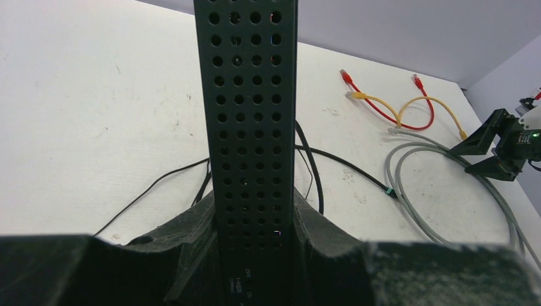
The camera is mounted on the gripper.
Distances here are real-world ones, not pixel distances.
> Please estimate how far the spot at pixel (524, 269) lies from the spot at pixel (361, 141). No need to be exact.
0.55m
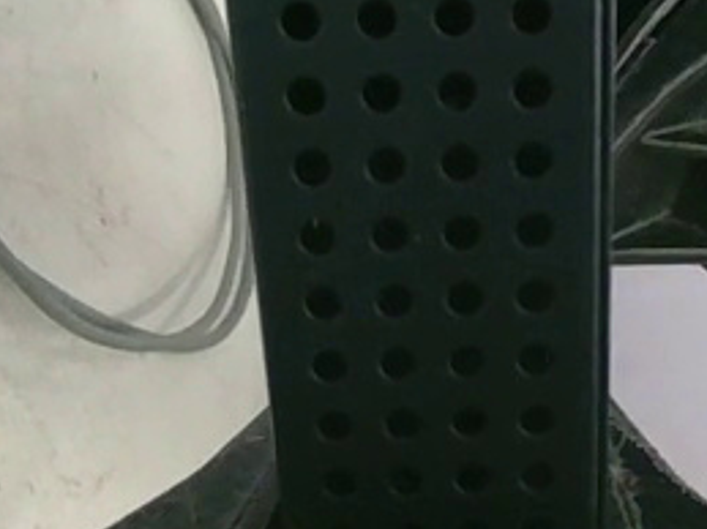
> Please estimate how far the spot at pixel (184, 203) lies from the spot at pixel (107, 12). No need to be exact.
0.11m
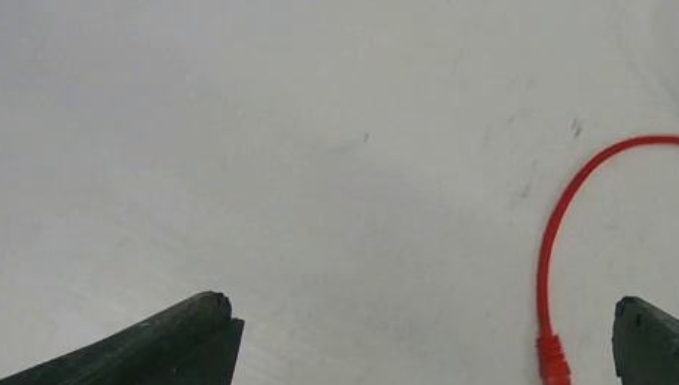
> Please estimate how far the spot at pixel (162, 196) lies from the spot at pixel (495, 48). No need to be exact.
0.21m
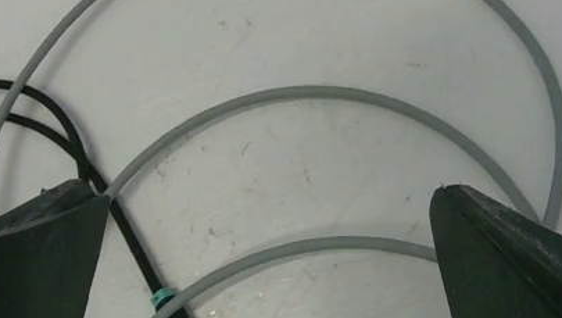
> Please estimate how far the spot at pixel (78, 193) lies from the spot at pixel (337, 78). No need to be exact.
0.23m
